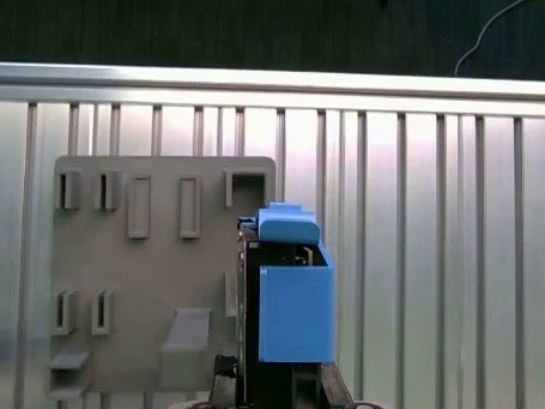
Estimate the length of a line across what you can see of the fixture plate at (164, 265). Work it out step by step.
Physical size: about 21.7 cm
Edge pixels: (157, 391), (165, 157)
Apparent size = sqrt((165 - 157)^2 + (391 - 157)^2) = 234 px
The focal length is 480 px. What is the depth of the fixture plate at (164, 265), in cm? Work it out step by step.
Distance = focal length * physical size / apparent size = 480 * 21.7 / 234 = 44.5 cm
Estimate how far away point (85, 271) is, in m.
0.434
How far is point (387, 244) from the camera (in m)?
0.459
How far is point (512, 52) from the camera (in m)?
1.316
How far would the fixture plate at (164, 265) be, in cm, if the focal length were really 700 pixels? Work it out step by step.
Distance = focal length * physical size / apparent size = 700 * 21.7 / 234 = 64.9 cm
